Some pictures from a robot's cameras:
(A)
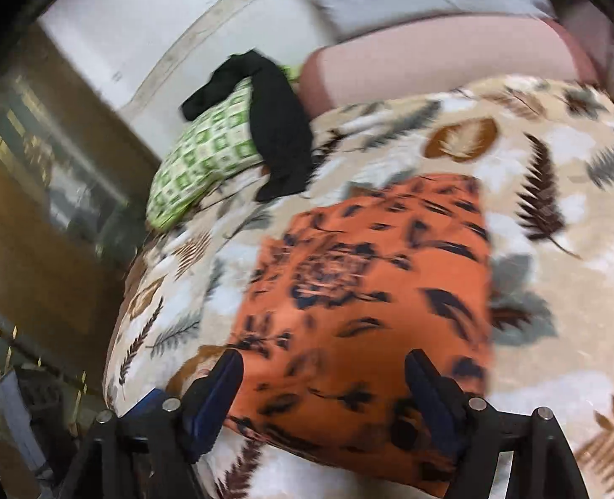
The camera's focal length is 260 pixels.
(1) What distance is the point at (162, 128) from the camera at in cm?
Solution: ~99.4 centimeters
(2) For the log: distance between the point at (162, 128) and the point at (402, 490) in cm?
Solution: ~138.9 centimeters
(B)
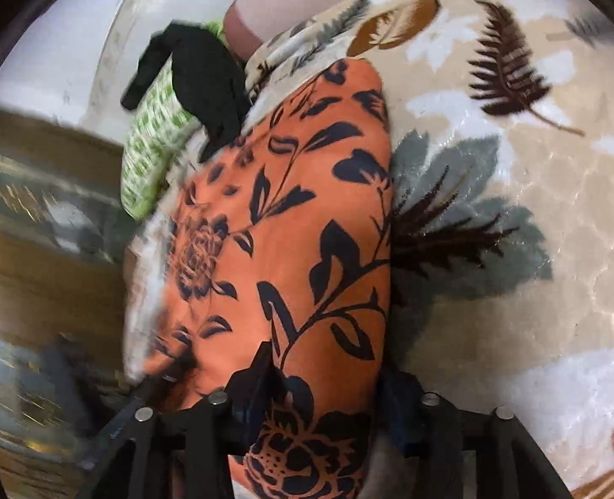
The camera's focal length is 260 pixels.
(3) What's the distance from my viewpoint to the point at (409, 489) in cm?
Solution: ~7.5 centimeters
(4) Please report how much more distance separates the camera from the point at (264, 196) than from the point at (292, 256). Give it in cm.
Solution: ~3.9 centimeters
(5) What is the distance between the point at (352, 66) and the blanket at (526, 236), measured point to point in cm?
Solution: ~15.7 centimeters
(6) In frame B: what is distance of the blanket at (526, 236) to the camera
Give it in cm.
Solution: ~8.6 centimeters
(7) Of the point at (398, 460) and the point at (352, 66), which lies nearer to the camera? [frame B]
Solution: the point at (398, 460)
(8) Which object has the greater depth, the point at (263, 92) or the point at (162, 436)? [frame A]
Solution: the point at (263, 92)
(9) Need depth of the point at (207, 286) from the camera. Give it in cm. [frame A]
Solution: ~34.7 centimeters
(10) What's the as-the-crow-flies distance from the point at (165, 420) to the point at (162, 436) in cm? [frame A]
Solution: ~0.8 centimeters
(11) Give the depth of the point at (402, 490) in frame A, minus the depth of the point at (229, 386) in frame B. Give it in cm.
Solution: 3.4 centimeters
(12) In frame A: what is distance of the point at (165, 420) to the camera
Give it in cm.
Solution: ~5.7 centimeters
